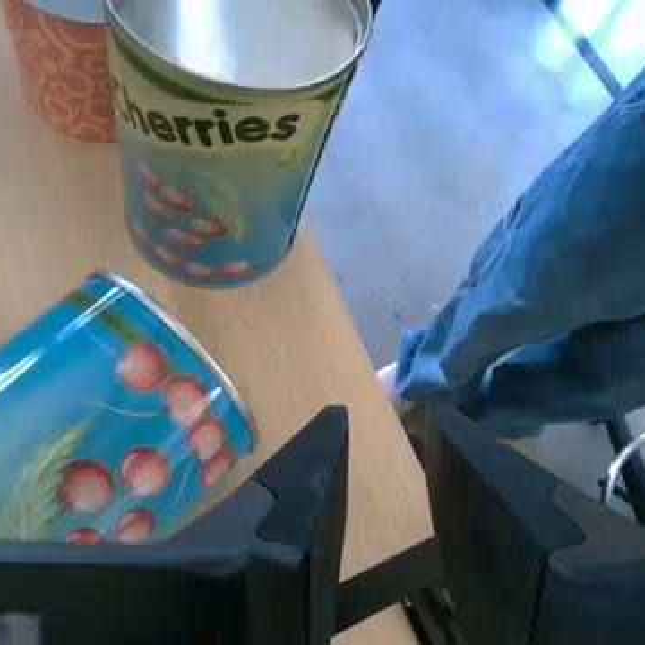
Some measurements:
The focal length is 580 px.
Q1. right or left: which way should the orange can at (56, 25) be moved, in this photo, to come into line with the gripper? Return JSON.
A1. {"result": "right"}

Q2. If the camera-carrying gripper advances 20 centimeters, do the fingertips travel past the point even with the orange can at (56, 25)? Return JSON.
A2. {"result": true}

Q3. Should the gripper move down or up in the image if it needs to close in on the orange can at (56, 25)? Return JSON.
A3. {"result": "up"}

